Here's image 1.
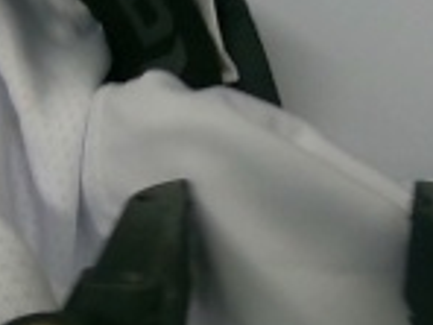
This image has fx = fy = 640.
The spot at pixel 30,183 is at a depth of 128 millimeters.
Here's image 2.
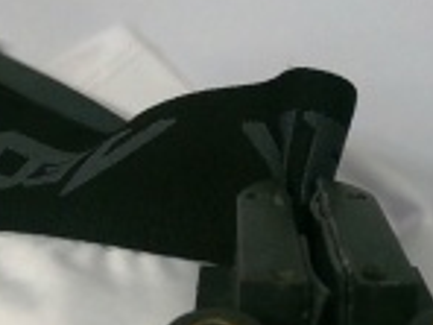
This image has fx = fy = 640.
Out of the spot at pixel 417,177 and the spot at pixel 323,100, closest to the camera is the spot at pixel 323,100.
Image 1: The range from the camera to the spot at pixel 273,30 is 160 millimeters.
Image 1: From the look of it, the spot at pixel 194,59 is 115 millimeters from the camera.
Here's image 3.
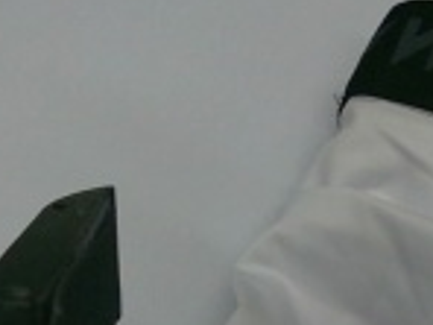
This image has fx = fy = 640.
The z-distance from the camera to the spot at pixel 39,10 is 260 millimeters.
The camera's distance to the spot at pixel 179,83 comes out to 235 millimeters.
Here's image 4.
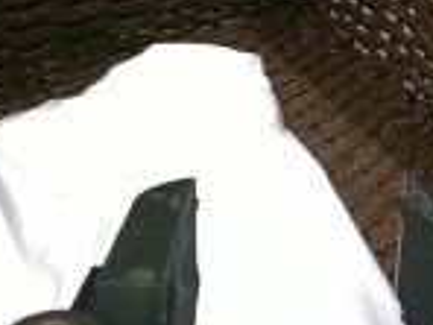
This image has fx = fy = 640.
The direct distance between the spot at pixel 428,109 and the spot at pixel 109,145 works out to 164 millimeters.
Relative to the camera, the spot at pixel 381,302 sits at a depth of 236 millimeters.
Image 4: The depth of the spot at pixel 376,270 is 249 millimeters.
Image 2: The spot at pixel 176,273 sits 143 millimeters from the camera.
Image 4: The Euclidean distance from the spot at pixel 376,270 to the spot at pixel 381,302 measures 17 millimeters.
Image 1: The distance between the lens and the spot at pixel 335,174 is 99 millimeters.
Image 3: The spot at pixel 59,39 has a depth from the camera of 250 millimeters.
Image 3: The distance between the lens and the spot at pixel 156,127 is 224 millimeters.
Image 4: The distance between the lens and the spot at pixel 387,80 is 344 millimeters.
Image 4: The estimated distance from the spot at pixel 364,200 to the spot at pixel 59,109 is 143 millimeters.
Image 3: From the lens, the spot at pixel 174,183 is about 210 millimeters away.
